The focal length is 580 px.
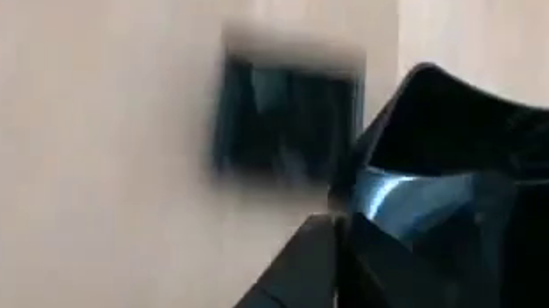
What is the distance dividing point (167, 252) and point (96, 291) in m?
0.029

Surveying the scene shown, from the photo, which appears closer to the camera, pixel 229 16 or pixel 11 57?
pixel 11 57

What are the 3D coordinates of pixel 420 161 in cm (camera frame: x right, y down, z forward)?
(3.2, 0.2, 12.8)

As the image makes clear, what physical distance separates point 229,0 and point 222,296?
0.131m

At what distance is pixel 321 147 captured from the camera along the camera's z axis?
24.2 cm

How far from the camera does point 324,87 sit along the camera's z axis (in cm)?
25.3

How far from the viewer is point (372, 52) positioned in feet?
0.880

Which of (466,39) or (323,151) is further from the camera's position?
(466,39)

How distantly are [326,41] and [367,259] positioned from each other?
0.630 ft

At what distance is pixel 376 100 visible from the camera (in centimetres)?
26.1

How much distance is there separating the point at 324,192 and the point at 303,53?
0.065 meters

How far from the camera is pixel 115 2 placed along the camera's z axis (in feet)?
0.811

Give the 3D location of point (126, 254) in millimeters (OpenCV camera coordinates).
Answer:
(-55, 37, 216)

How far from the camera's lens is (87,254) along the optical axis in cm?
21.3

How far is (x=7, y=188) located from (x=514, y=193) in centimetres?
17.5

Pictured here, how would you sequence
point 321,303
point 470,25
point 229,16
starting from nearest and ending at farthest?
point 321,303
point 229,16
point 470,25

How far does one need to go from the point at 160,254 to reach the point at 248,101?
7.2 centimetres

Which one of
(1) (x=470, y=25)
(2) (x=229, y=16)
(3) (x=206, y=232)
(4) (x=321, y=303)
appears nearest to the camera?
(4) (x=321, y=303)

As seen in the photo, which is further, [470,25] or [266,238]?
[470,25]

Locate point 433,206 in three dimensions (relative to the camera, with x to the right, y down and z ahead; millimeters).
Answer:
(36, 12, 129)

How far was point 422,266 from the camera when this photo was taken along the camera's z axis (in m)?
0.082

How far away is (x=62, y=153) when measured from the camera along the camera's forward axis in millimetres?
222

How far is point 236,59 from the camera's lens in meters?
0.250
